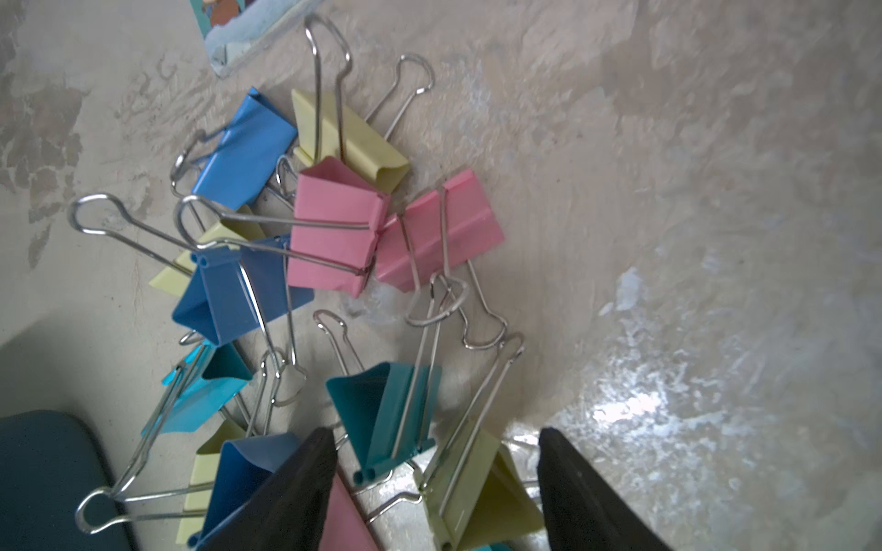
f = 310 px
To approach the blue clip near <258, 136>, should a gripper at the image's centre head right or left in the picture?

left

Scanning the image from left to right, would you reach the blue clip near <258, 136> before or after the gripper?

before

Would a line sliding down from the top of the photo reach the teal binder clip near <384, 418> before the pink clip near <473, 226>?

no

